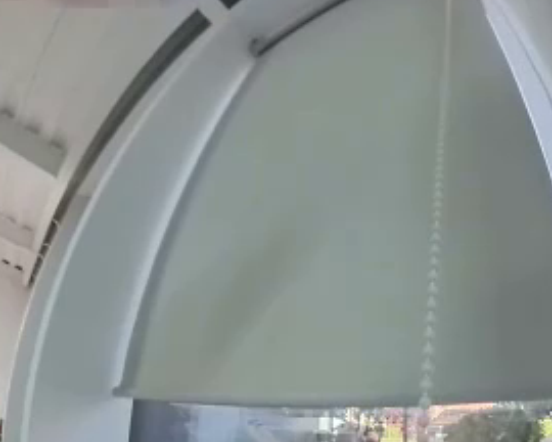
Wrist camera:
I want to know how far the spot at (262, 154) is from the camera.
60.0 cm
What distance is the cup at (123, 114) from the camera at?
not in frame
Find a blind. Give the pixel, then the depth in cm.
(344, 224), 33.1 cm
